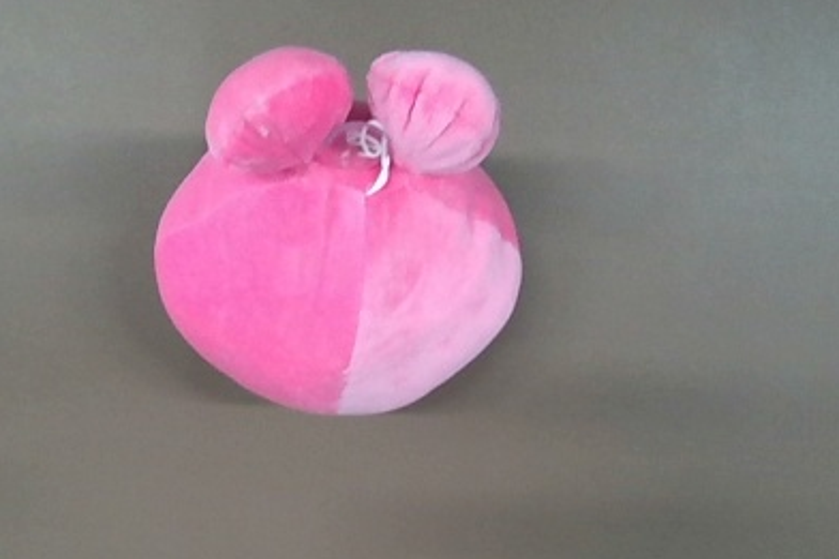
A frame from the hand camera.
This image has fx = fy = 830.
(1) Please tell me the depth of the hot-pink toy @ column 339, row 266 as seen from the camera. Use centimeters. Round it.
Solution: 35 cm
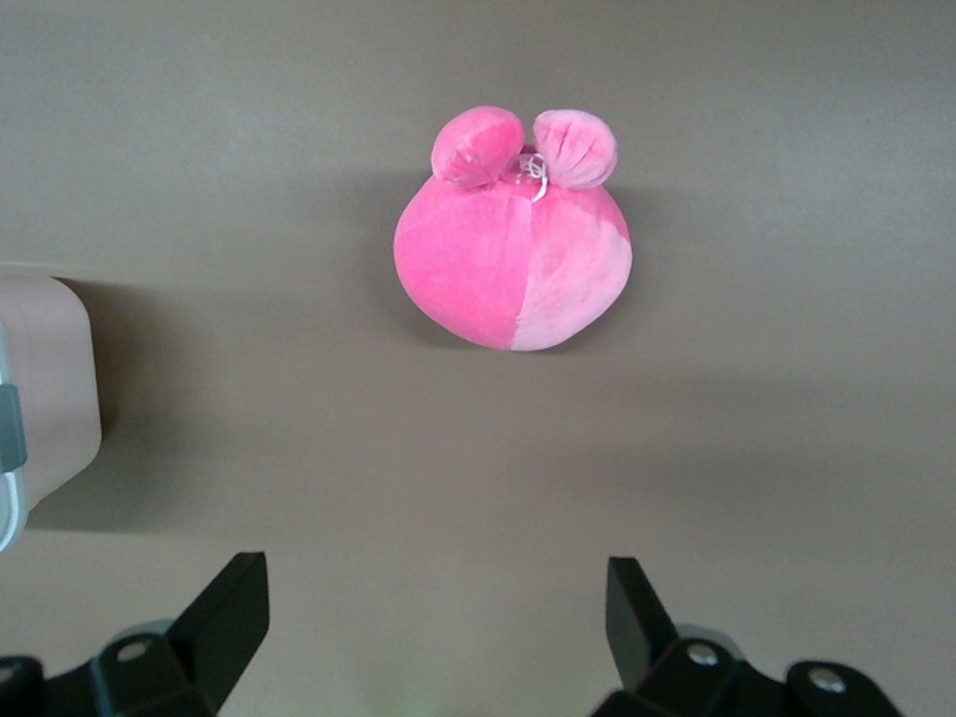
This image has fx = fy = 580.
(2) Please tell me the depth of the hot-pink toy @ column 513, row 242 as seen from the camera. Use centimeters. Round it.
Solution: 39 cm
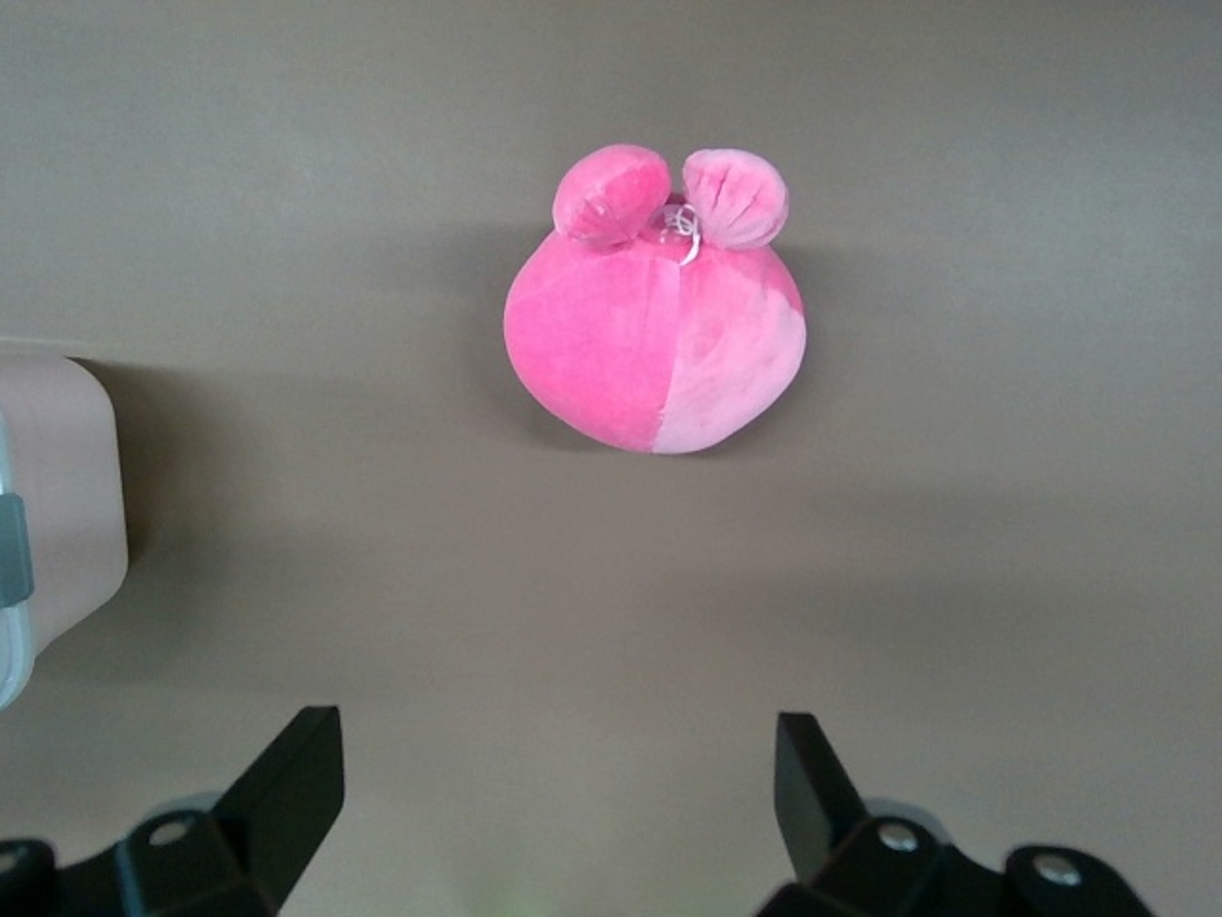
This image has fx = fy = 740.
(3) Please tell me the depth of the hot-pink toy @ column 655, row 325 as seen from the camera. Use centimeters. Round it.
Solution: 39 cm
